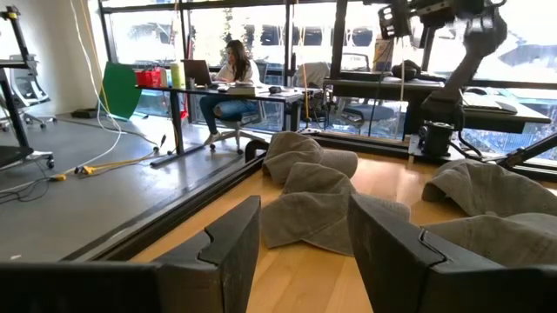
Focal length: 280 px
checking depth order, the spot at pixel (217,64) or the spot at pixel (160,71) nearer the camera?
the spot at pixel (160,71)
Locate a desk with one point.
(270,97)
